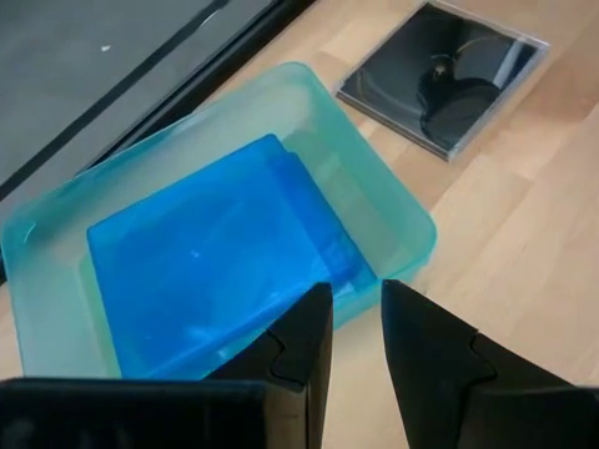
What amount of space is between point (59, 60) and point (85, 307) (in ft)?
6.76

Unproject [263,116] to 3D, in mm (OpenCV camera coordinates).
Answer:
(-34, -104, 390)

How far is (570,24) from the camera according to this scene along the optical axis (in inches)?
14.87

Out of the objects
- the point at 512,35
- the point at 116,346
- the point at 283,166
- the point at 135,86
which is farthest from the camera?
the point at 135,86

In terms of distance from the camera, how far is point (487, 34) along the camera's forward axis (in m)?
0.39

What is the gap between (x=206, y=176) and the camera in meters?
0.35

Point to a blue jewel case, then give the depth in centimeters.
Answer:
[204,261], 32.0 centimeters

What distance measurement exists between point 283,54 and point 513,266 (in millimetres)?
303

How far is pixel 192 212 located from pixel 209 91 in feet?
0.47

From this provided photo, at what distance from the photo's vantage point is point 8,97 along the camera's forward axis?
187.0 centimetres

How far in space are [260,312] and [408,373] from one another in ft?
0.72

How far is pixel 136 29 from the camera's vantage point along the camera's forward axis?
195.0cm

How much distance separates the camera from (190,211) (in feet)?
1.12

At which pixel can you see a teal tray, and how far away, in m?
(404, 213), 0.315 m

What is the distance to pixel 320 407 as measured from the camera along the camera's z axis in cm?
7.8

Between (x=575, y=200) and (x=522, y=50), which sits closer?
(x=575, y=200)

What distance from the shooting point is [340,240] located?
0.30 m

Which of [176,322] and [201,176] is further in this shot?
[201,176]

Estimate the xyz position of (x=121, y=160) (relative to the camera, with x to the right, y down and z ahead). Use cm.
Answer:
(-14.7, -5.3, 33.6)
